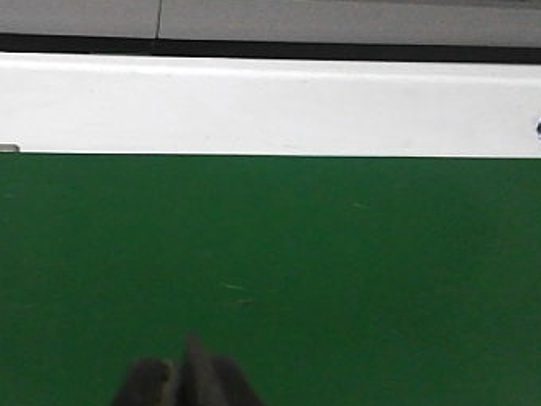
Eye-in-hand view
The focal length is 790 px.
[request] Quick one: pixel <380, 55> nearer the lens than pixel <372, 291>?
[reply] nope
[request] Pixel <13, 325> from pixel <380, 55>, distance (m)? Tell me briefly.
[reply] 0.375 m
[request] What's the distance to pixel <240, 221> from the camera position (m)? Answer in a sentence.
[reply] I'd say 0.371 m.
